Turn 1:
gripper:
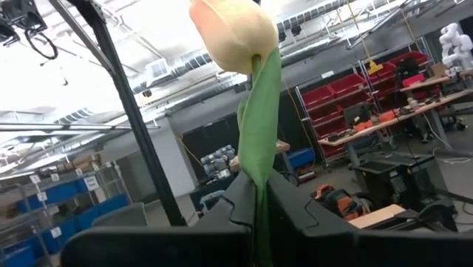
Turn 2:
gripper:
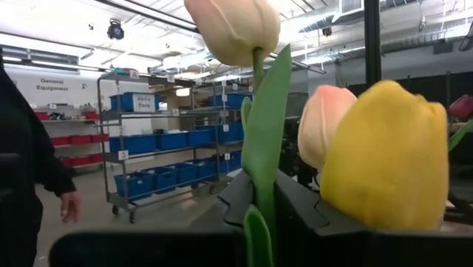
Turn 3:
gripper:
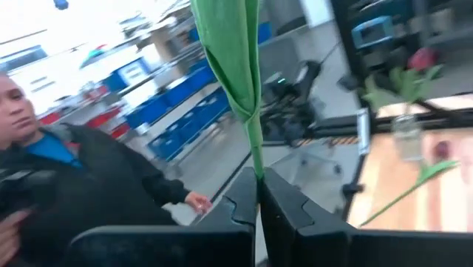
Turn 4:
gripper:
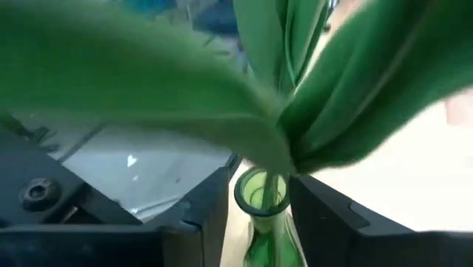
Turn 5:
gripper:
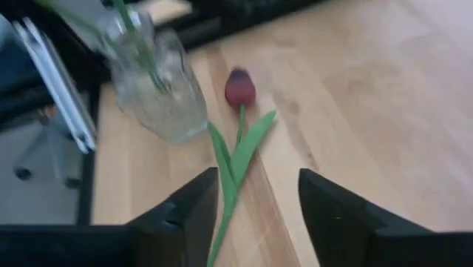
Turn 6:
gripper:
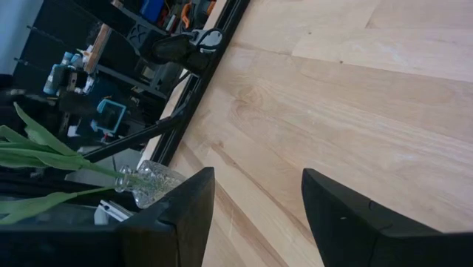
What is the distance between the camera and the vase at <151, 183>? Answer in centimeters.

41 centimetres

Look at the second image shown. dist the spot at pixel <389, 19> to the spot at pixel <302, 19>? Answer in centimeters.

147 centimetres

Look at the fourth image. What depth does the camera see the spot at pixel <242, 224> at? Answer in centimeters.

27 centimetres

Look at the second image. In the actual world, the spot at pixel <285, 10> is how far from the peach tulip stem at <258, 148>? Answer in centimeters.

482 centimetres

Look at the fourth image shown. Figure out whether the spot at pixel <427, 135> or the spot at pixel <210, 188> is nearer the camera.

the spot at pixel <210, 188>

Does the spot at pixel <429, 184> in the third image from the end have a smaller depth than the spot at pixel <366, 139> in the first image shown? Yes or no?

yes

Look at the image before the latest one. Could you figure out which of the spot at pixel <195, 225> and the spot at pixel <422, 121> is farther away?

the spot at pixel <422, 121>

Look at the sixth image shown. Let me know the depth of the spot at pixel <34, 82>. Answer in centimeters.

375 centimetres

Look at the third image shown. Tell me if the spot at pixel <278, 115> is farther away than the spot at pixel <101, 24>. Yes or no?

no

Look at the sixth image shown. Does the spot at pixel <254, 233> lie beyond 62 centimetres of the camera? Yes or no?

no

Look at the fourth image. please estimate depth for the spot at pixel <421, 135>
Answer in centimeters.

31 centimetres

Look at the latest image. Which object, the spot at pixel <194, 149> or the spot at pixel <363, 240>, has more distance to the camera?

the spot at pixel <194, 149>

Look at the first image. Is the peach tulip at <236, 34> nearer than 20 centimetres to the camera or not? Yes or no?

yes

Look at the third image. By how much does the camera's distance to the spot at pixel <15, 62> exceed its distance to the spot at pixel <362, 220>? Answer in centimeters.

204 centimetres

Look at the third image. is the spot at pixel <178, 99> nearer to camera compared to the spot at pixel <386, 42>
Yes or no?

no

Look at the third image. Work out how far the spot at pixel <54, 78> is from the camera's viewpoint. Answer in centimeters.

280 centimetres

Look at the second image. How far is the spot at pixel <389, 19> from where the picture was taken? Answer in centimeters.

407 centimetres

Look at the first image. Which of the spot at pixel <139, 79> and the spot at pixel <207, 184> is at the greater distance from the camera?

the spot at pixel <139, 79>

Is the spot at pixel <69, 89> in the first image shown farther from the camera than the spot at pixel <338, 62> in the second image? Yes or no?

no

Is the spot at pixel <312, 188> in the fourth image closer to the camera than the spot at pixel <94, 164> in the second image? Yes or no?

yes

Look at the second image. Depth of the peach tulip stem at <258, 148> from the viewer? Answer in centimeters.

9 centimetres

